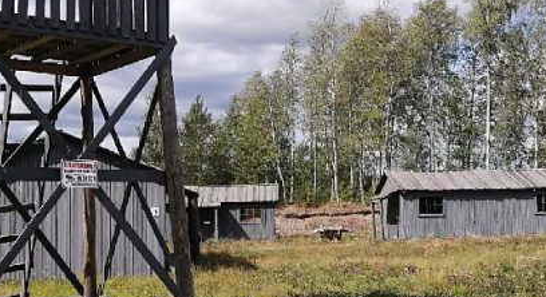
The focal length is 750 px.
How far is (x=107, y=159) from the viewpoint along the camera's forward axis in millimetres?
23998

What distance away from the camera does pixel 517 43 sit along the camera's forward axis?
179 feet

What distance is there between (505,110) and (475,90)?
3.60 m

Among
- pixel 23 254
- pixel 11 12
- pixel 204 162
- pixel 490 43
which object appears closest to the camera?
pixel 11 12

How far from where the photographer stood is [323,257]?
27.9m

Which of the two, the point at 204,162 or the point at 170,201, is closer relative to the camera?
the point at 170,201

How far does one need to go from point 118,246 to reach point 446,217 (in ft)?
72.1

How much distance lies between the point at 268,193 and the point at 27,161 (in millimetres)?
24297

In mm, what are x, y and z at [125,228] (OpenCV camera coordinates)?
(-2065, 1109, 10770)

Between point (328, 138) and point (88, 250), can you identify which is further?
point (328, 138)

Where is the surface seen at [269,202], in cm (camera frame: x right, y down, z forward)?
(-17, 330, 4621)

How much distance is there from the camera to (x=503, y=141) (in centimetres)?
5809

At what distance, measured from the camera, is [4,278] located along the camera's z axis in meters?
22.1

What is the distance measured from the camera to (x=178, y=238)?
11395 mm

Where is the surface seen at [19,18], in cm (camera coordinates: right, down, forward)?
(-334, -173, 1007)

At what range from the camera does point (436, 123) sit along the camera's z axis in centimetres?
6128

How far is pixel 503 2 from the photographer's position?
52922mm

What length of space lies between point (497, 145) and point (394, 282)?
43232 millimetres

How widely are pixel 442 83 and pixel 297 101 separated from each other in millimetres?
12737

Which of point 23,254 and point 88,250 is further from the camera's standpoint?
point 23,254

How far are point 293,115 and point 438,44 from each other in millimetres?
14558

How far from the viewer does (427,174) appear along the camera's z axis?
42.4 meters

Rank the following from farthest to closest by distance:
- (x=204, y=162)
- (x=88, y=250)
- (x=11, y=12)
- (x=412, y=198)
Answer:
(x=204, y=162), (x=412, y=198), (x=88, y=250), (x=11, y=12)
